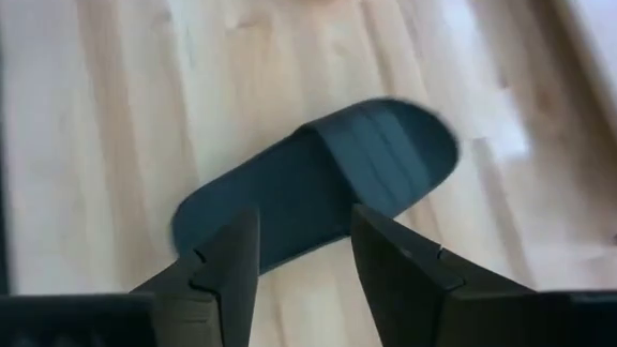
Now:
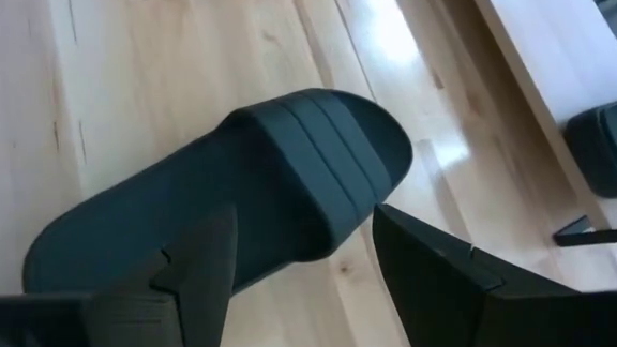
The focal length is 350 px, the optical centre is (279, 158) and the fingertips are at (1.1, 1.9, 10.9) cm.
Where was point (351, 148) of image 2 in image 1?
[395, 153]
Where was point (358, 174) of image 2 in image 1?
[399, 174]
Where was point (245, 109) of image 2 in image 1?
[310, 124]
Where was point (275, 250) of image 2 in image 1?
[328, 228]
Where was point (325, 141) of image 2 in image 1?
[372, 148]
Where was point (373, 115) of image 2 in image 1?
[421, 122]
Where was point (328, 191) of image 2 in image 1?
[371, 188]
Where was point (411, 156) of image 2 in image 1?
[458, 157]
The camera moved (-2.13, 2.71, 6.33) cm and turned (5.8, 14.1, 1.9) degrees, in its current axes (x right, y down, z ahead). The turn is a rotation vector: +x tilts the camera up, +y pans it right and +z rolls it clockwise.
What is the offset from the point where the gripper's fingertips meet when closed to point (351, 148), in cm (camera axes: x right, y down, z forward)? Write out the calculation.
Same point in image 1: (395, 153)
Lens distortion: small
With the camera's turn undone = (395, 153) rotated by (-5.8, -14.1, -1.9) degrees = (305, 186)
Disparity in x = 305 - 351 = -46 px
Pixels from centre = 305 - 279 = 26 px
Depth = (focal length · move right - pixels from centre · move ahead) / disparity = (350 · (-2.13) - 26 · 6.33) / (-46) = (-745.5 - 164.58) / (-46) = -910.08 / (-46) = 19.8 cm
Right of the camera = (x - centre x) · depth / focal length = (351 - 279) · 19.8 / 350 = 4.1 cm
Down from the camera = (y - centre y) · depth / focal length = (148 - 158) · 19.8 / 350 = -0.6 cm
Offset = (right, down, depth) - fingertips = (4.1, -0.6, 19.8) - (1.1, 1.9, 10.9) = (3.0, -2.5, 8.9) cm
If I closed now, would that point be between the fingertips? no
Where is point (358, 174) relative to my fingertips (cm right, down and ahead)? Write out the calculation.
Same point in image 1: (399, 174)
Lens distortion: small
With the camera's turn undone = (399, 174) rotated by (-5.8, -14.1, -1.9) degrees = (310, 206)
Disparity in x = 310 - 358 = -48 px
Pixels from centre = 310 - 279 = 31 px
Depth = (focal length · move right - pixels from centre · move ahead) / disparity = (350 · (-2.13) - 31 · 6.33) / (-48) = (-745.5 - 196.23) / (-48) = -941.73 / (-48) = 19.6 cm
Right of the camera = (x - centre x) · depth / focal length = (358 - 279) · 19.6 / 350 = 4.4 cm
Down from the camera = (y - centre y) · depth / focal length = (174 - 158) · 19.6 / 350 = 0.9 cm
Offset = (right, down, depth) - fingertips = (4.4, 0.9, 19.6) - (1.1, 1.9, 10.9) = (3.3, -1.0, 8.7) cm
If I closed now, would that point be between the fingertips? no
